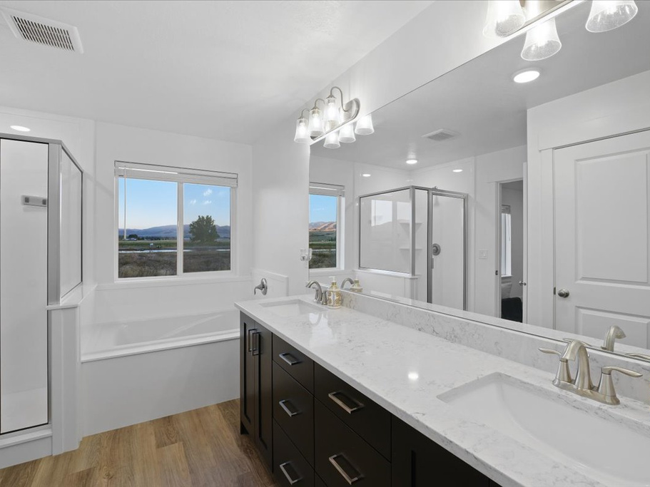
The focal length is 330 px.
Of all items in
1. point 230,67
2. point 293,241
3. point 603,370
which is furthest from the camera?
point 293,241

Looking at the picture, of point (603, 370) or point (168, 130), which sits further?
point (168, 130)

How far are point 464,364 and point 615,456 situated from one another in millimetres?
434

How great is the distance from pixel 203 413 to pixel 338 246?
1668 mm

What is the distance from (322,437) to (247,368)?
974mm

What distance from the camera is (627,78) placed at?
908mm

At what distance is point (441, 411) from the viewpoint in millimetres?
828

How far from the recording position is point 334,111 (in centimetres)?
216

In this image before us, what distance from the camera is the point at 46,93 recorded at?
8.45ft

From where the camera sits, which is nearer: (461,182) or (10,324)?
(461,182)

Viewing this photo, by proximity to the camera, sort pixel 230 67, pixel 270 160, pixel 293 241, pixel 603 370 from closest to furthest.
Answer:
pixel 603 370 < pixel 230 67 < pixel 293 241 < pixel 270 160

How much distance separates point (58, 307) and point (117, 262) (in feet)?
4.45

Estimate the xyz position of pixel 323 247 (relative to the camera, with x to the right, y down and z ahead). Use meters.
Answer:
(-0.01, 0.03, 2.39)

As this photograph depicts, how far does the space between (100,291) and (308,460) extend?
2823 millimetres

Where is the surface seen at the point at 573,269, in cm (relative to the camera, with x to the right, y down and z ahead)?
(80, 8, 105)

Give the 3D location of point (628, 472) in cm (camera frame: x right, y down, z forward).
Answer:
(66, 50, 71)

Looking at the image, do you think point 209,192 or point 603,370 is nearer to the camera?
point 603,370

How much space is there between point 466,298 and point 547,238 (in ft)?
1.43

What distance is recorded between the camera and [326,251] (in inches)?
93.0

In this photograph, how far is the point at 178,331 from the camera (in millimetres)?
3425

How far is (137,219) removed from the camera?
3.53 metres

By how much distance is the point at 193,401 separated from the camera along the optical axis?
2613 mm

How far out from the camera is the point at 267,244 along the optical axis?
344 cm
